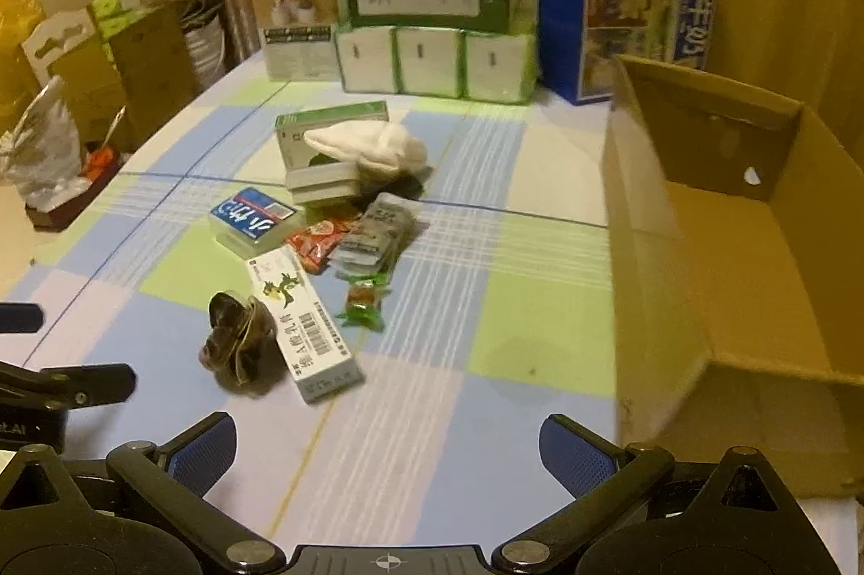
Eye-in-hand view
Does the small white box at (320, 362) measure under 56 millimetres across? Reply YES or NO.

YES

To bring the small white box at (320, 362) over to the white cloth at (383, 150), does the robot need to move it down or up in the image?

up

